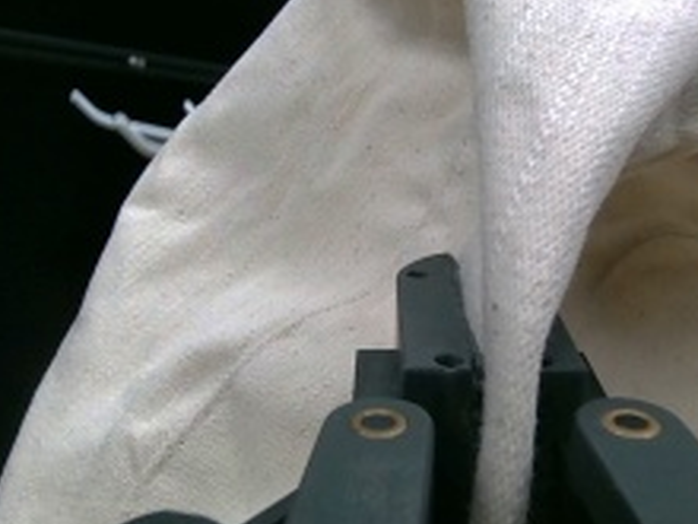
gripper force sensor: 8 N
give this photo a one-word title fabric
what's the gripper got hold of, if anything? it's holding a fold of off-white cloth.
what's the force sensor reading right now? 8 newtons
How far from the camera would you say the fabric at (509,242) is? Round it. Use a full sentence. The fabric at (509,242) appears at a camera distance of 8 cm.
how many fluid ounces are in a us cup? there are 8 us fluid ounces in a us cup.
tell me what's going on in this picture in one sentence a dark gripper is pinching a fold of cream-coloured cloth, with a black background and a bit of white cord off to the left.
